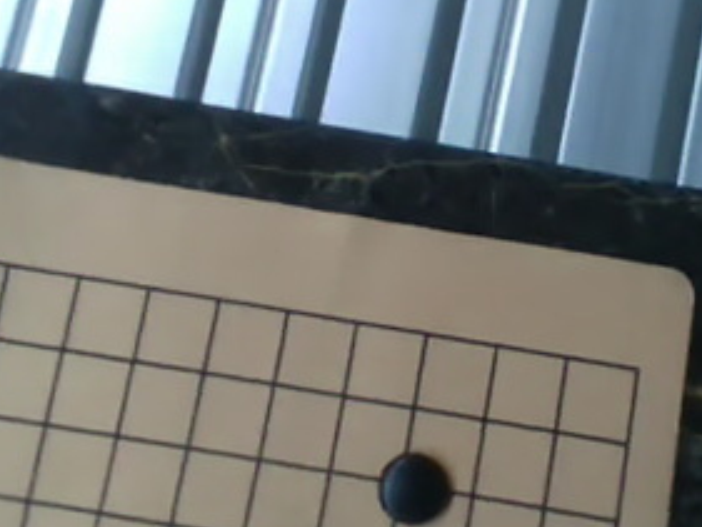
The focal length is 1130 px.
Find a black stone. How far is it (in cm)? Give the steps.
Pixel: (413, 490)
Endpoints: (380, 488), (450, 488)
Size in pixels = 450 − 380 = 70 px
Physical size ≈ 2.2 cm
Distance = focal length × physical size / size in pixels = 1130 × 2.2 / 70 = 35.5 cm
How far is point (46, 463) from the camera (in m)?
0.35
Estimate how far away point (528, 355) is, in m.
0.36
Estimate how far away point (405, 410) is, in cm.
35.5
